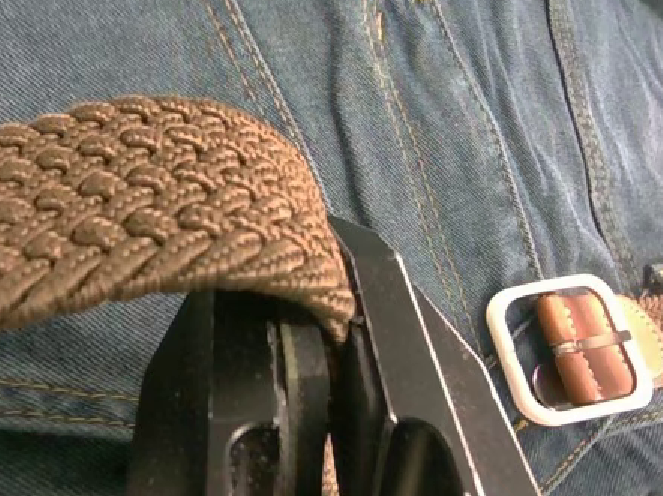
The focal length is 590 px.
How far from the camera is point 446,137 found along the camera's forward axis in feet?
0.68

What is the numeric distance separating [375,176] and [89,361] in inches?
3.98

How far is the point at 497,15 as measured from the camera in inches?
9.57

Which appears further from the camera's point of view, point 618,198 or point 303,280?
point 618,198

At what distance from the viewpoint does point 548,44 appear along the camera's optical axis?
0.860 ft

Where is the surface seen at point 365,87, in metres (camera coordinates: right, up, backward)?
(0.011, 0.053, -0.194)

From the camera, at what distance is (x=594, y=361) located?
0.20 meters

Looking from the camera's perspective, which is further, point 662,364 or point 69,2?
point 662,364

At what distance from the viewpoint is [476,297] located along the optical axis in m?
0.20

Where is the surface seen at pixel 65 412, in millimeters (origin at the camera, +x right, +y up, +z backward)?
(-60, -37, -130)

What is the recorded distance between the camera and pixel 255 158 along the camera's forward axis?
0.225ft

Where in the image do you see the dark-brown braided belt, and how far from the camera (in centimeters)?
[65, 216], 5.7 centimeters

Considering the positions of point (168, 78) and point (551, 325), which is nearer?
point (168, 78)

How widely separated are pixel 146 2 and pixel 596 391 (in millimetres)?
181

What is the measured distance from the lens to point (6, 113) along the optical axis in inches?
5.39

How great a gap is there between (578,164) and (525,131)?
0.113 feet

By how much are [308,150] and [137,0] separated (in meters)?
0.07

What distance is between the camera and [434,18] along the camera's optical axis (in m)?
0.22
